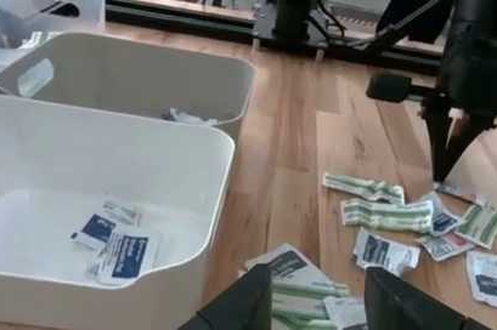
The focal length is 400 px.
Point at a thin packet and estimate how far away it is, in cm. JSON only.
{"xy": [372, 189], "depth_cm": 39.8}
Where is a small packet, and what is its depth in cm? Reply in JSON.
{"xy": [496, 273], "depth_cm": 33.4}
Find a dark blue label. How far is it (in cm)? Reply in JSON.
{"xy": [134, 243], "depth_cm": 28.8}
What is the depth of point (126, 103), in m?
0.42
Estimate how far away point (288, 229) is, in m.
0.34
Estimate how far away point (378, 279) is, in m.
0.10
